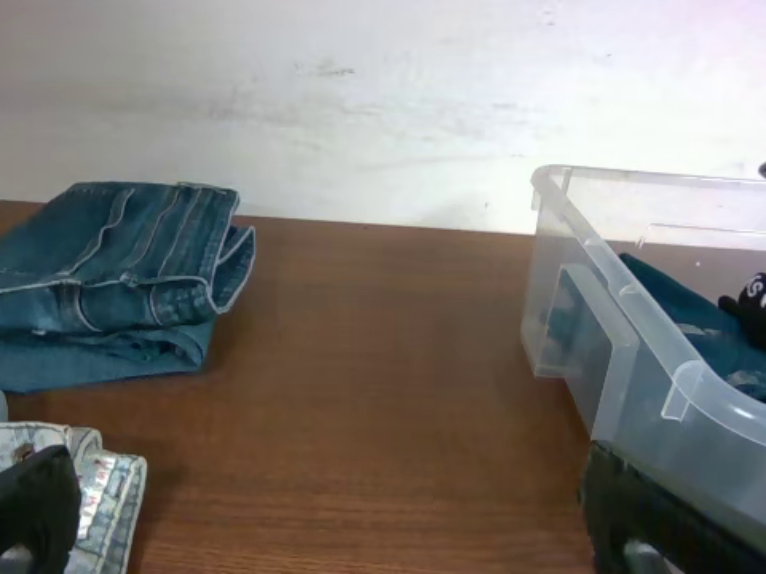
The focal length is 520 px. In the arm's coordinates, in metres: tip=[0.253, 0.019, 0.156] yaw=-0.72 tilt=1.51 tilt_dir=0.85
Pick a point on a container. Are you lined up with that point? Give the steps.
Container: at (752, 455)
Where the gripper would land if lowered straight down: below the image
Error right in the image ≈ 0.145 m
Error up in the image ≈ 0.057 m
Image right, in the arm's axes = (cos(yaw), sin(yaw)) = (cos(-0.72), sin(-0.72)) = (0.752, -0.659)
Image up, in the arm's axes = (-sin(yaw), cos(yaw)) = (0.659, 0.752)
Move = error right × image right + error up × image up = 0.145 × (0.752, -0.659) + 0.057 × (0.659, 0.752) = (0.147, -0.053) m
Goal = tip + move = (0.253, 0.019) + (0.147, -0.053) = (0.400, -0.034) m
Length of the move = √(0.147² + (-0.053)²) = 0.156 m
Lined up (within 0.02 m)? 0.156 ≥ 0.02, so no
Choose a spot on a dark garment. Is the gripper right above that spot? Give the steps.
Dark garment: at (752, 372)
Where the gripper would land if lowered straight down: below the image
Error right in the image ≈ 0.251 m
Error up in the image ≈ 0.171 m
Image right, in the arm's axes = (cos(yaw), sin(yaw)) = (cos(-0.72), sin(-0.72)) = (0.752, -0.659)
Image up, in the arm's axes = (-sin(yaw), cos(yaw)) = (0.659, 0.752)
Move = error right × image right + error up × image up = 0.251 × (0.752, -0.659) + 0.171 × (0.659, 0.752) = (0.301, -0.037) m
Goal = tip + move = (0.253, 0.019) + (0.301, -0.037) = (0.554, -0.018) m
Length of the move = √(0.301² + (-0.037)²) = 0.303 m
Lined up (within 0.02 m)? 0.303 ≥ 0.02, so no
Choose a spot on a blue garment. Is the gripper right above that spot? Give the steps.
Blue garment: at (88, 300)
Where the gripper would land if lowered straight down: below the image
Error right in the image ≈ -0.159 m
Error up in the image ≈ 0.229 m
Image right, in the arm's axes = (cos(yaw), sin(yaw)) = (cos(-0.72), sin(-0.72)) = (0.752, -0.659)
Image up, in the arm's axes = (-sin(yaw), cos(yaw)) = (0.659, 0.752)
Move = error right × image right + error up × image up = -0.159 × (0.752, -0.659) + 0.229 × (0.659, 0.752) = (0.031, 0.277) m
Goal = tip + move = (0.253, 0.019) + (0.031, 0.277) = (0.284, 0.296) m
Length of the move = √(0.031² + 0.277²) = 0.279 m
Lined up (within 0.02 m)? 0.279 ≥ 0.02, so no
